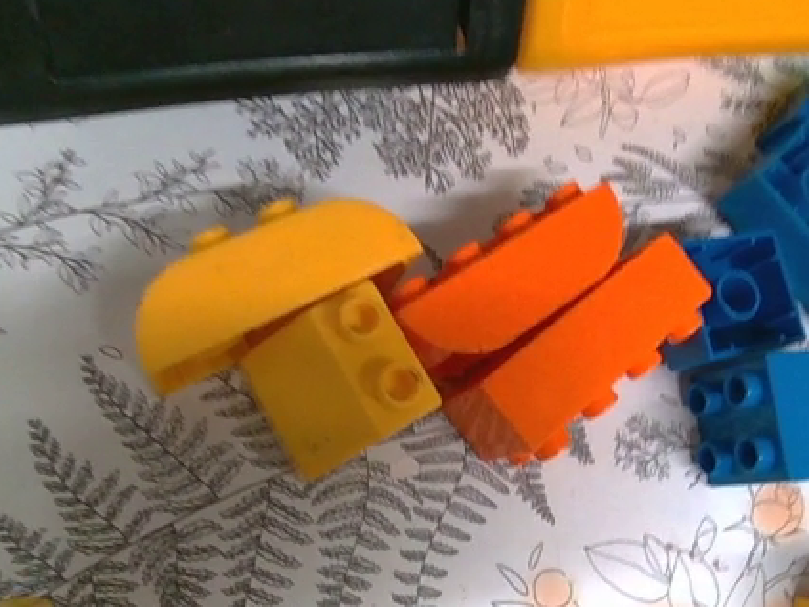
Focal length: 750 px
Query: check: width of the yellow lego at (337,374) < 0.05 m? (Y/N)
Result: Y.
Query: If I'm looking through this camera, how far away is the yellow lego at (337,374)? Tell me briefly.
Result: The range from the camera to the yellow lego at (337,374) is 0.156 m.
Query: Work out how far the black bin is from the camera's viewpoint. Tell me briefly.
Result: From the viewpoint of this photo, the black bin is 0.144 m away.
